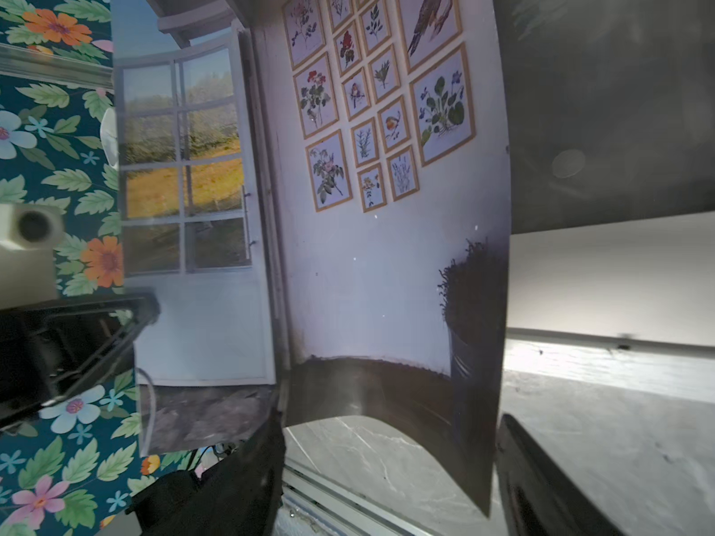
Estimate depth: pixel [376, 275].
about 7.4 inches
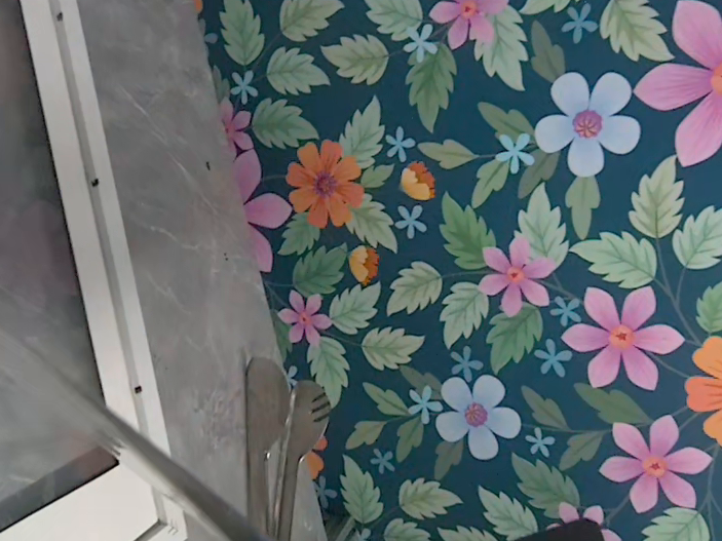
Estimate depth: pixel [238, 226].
about 27.1 inches
